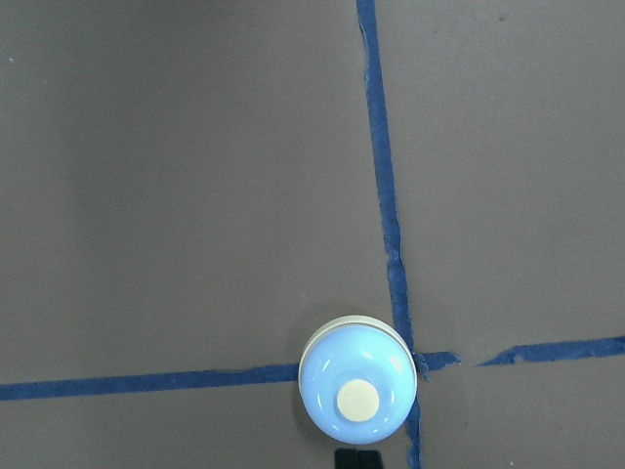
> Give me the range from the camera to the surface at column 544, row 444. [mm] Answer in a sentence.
I'd say 250 millimeters.
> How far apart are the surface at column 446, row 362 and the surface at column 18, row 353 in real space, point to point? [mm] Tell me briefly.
~253 millimeters
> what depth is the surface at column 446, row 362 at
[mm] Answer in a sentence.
The surface at column 446, row 362 sits about 253 millimeters away.
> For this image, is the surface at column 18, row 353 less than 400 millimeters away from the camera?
Yep.
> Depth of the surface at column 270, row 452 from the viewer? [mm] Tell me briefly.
Estimated at 261 millimeters.
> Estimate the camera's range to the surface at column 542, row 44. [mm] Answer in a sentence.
That's 249 millimeters.
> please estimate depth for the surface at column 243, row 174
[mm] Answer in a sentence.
It's roughly 261 millimeters from the lens.
